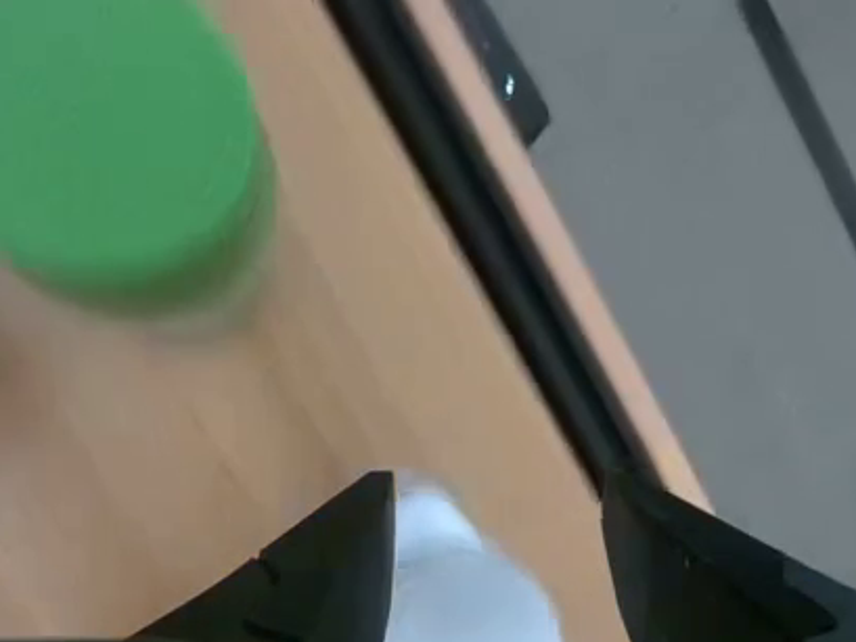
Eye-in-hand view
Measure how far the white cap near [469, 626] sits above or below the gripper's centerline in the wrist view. 0.9 inches down.
